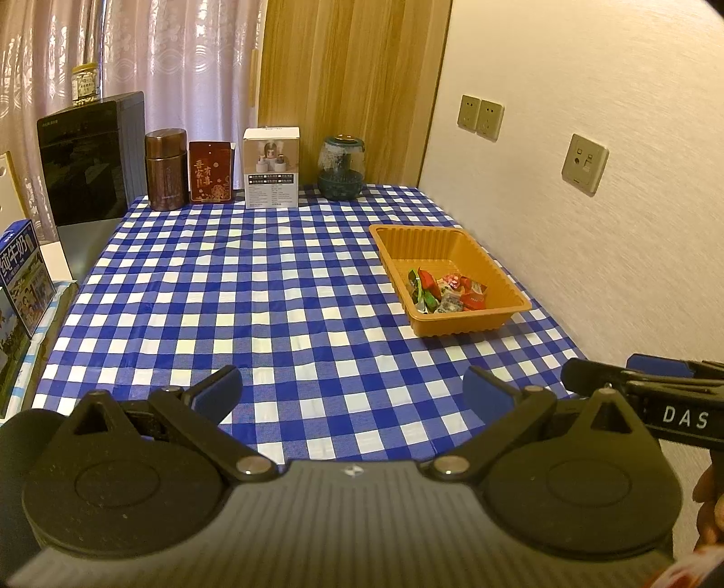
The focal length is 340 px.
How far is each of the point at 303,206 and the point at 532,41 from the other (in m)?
0.679

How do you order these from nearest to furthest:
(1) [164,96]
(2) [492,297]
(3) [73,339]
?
(3) [73,339] → (2) [492,297] → (1) [164,96]

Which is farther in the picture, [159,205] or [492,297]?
[159,205]

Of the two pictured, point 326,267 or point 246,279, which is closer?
point 246,279

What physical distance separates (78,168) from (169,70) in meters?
0.837

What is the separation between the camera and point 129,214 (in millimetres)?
712

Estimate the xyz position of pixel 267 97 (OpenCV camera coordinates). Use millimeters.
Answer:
(-217, -488, 761)

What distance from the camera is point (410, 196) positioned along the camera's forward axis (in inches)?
38.29

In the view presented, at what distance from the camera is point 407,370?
444 millimetres

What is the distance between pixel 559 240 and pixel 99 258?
907 mm

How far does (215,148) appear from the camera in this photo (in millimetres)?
711

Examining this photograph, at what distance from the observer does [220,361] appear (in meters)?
0.417

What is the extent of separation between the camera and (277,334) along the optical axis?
475mm

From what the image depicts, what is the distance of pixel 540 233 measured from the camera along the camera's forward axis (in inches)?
23.21

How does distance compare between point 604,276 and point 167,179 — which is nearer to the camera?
point 604,276

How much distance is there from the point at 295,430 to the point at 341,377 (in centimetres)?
9.8

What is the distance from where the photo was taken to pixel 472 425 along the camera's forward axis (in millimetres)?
375

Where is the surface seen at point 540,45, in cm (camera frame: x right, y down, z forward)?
(38.4, -49.1, 47.4)

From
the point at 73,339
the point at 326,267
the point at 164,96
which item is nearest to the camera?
the point at 73,339

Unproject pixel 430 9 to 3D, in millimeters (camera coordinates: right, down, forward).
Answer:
(221, -777, 693)

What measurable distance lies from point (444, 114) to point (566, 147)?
17.80 inches

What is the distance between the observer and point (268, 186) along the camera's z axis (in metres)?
0.774

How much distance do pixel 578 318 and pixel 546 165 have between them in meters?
0.297
